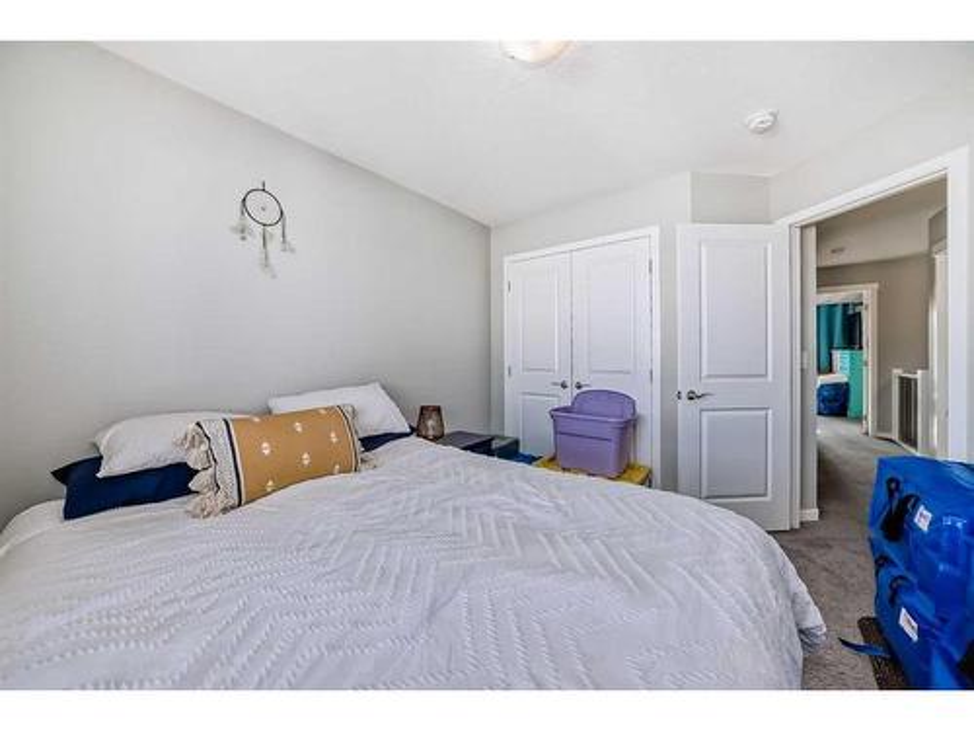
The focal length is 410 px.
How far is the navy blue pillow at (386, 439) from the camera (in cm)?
212.6
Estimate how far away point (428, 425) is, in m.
2.645
